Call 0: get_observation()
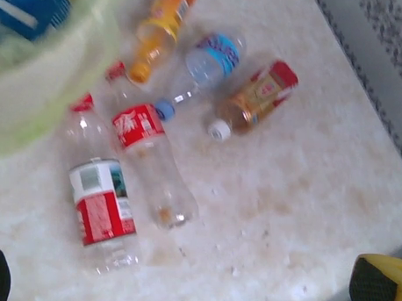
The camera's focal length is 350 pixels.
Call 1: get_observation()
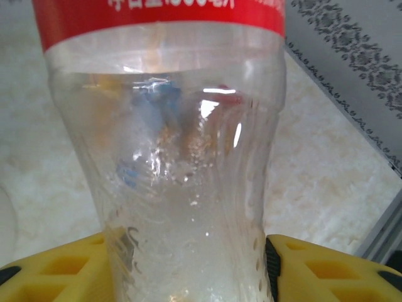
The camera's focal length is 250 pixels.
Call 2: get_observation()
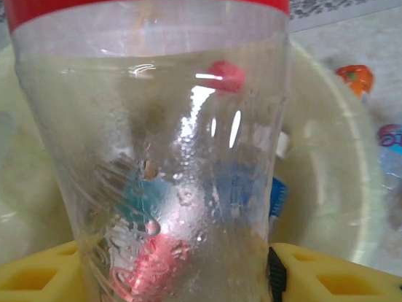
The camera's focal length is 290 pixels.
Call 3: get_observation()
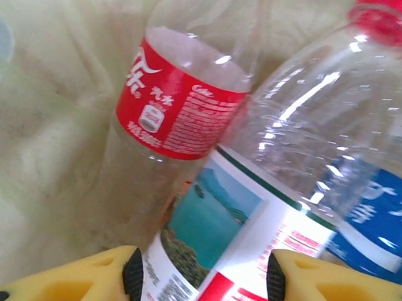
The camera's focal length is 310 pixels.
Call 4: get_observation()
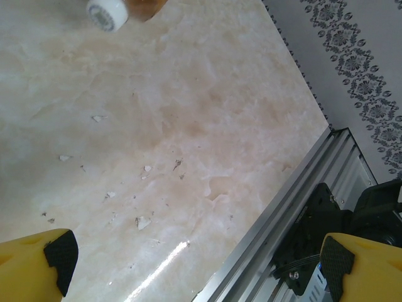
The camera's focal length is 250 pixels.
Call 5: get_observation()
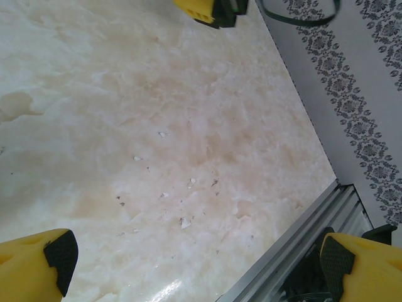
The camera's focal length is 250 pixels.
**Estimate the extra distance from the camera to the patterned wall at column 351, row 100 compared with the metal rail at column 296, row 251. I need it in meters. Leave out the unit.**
0.188

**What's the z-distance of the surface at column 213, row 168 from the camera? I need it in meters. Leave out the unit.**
0.358

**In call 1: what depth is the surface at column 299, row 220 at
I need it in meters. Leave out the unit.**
0.440

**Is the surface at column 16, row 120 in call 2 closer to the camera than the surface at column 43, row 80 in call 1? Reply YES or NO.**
YES

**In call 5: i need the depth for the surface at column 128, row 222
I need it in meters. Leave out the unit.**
0.259

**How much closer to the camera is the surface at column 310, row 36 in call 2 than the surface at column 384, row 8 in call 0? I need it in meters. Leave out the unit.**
0.179

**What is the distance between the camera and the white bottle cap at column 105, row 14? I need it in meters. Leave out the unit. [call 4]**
0.213

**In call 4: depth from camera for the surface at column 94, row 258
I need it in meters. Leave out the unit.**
0.218

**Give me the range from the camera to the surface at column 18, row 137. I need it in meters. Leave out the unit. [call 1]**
0.373

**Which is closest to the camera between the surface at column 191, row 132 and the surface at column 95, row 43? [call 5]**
surface at column 95, row 43

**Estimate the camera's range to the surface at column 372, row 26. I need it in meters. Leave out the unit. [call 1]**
0.498

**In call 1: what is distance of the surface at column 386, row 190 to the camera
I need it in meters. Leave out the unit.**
0.515

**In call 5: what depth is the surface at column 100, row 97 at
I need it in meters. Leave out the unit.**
0.284

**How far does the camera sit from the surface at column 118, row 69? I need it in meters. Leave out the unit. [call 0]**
0.472

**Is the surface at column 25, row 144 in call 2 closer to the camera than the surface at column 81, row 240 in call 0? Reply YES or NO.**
YES

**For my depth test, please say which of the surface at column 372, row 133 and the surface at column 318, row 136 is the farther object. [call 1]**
surface at column 372, row 133

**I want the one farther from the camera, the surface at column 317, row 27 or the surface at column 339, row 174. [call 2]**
surface at column 317, row 27

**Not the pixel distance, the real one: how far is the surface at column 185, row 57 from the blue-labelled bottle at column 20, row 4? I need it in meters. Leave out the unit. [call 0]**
0.373

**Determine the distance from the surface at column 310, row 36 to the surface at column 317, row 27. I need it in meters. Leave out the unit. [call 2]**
0.029

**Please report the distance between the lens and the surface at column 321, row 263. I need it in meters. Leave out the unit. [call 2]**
0.076

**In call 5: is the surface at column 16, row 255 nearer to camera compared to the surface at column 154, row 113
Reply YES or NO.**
YES

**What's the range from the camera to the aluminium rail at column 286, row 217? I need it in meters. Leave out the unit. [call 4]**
0.381

